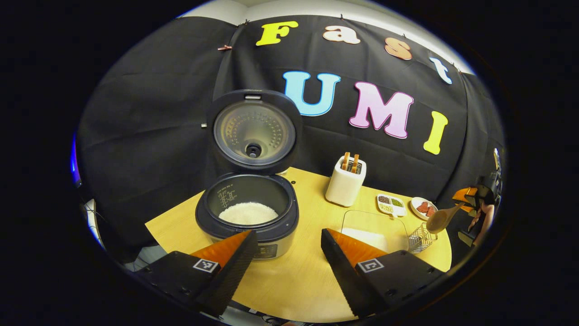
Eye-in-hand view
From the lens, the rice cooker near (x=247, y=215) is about 0.36 m away.
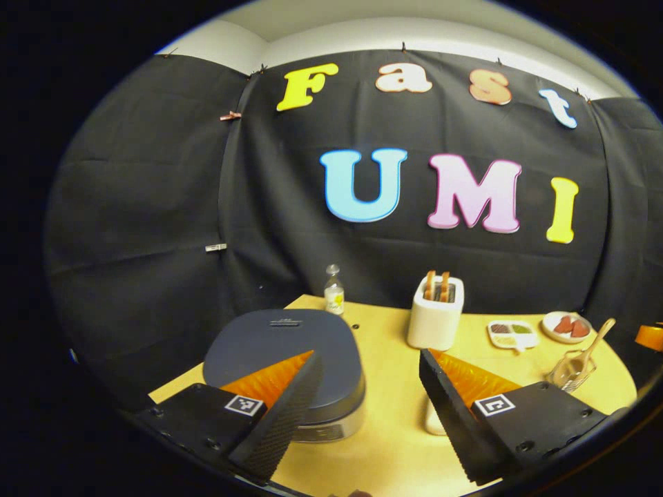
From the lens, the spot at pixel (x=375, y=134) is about 0.73 m away.
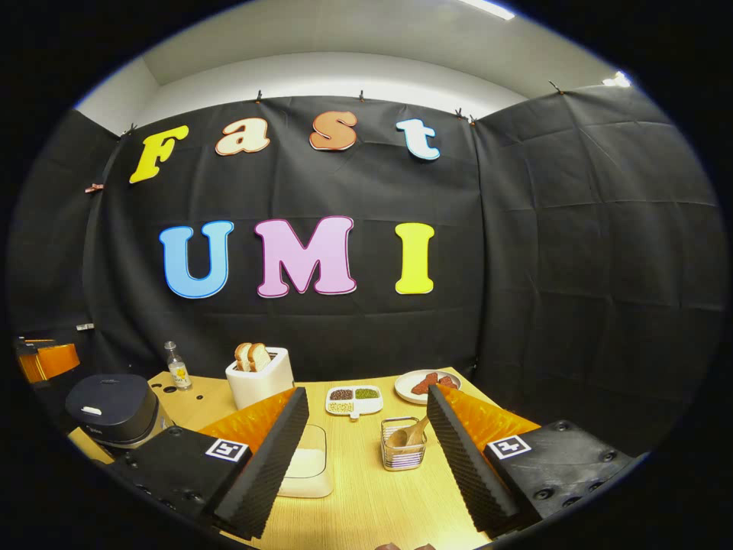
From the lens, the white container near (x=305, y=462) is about 0.34 m away.
